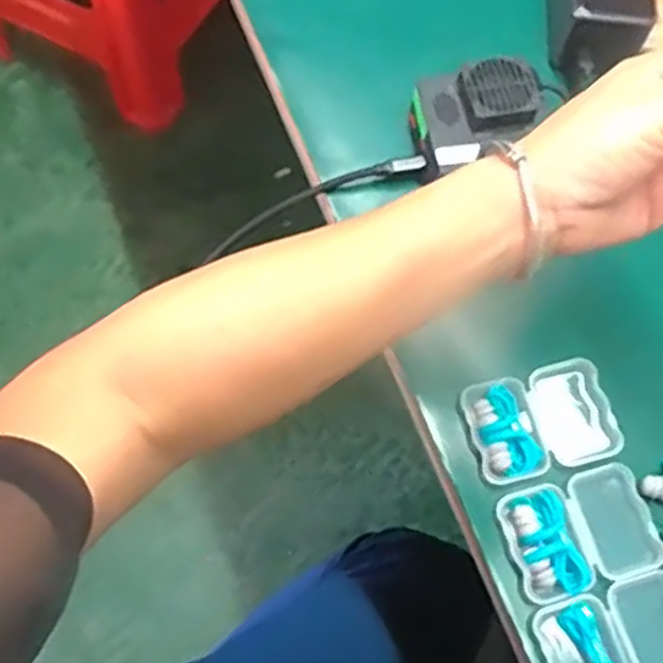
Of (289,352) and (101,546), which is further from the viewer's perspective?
(101,546)

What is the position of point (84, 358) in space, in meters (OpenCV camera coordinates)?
(-0.103, 0.011, 0.323)

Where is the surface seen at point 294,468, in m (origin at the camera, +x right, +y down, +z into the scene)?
(-0.054, 0.203, 1.145)

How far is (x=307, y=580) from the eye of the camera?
2.059 ft

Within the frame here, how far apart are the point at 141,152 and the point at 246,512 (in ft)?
2.205

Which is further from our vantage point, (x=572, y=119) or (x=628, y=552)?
(x=628, y=552)

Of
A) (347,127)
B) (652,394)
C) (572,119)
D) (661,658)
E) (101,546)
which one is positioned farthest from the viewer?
(101,546)

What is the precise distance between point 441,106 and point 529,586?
0.275 m

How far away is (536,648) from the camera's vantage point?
380 millimetres

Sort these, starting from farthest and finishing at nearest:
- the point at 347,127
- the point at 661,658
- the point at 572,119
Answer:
1. the point at 347,127
2. the point at 661,658
3. the point at 572,119

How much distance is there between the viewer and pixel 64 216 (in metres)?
1.320

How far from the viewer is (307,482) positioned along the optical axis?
1.140m

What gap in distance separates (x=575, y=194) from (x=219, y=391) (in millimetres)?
168

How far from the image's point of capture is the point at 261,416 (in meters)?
0.345

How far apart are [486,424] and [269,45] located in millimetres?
299

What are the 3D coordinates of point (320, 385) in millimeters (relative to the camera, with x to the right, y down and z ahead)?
(-5, 24, 344)

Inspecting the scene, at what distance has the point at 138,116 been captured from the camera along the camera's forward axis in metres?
1.358

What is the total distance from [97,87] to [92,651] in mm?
914

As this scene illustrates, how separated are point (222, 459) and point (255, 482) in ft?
0.194

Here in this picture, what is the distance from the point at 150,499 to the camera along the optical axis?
1112 mm

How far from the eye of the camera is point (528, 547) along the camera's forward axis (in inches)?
15.35

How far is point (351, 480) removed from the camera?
114.1 cm
